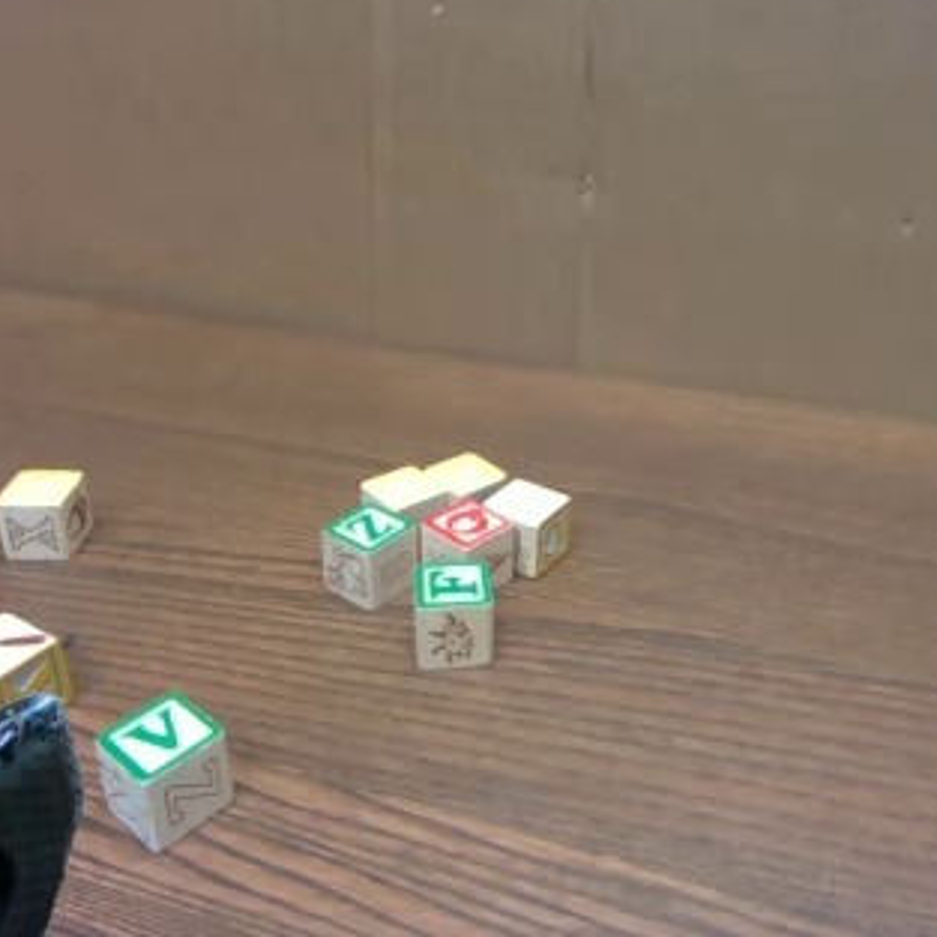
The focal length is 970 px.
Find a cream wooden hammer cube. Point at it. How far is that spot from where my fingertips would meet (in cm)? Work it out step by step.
Where the fingertips would meet: at (537, 751), depth ≈ 9.5 cm
Cream wooden hammer cube: at (46, 516), depth ≈ 43.3 cm
Ahead = object depth - fingertip depth = 43.3 - 9.5 = 33.8 cm
Right of the fingertips ≈ -22.0 cm
Down from the fingertips ≈ 2.0 cm
Distance = sqrt(ahead^2 + right^2 + down^2) = sqrt(33.8^2 + (-22.0)^2 + 2.0^2) = 40.4 cm
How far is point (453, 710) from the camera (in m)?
0.363
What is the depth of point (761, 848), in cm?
31.0
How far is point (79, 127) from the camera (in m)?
0.714
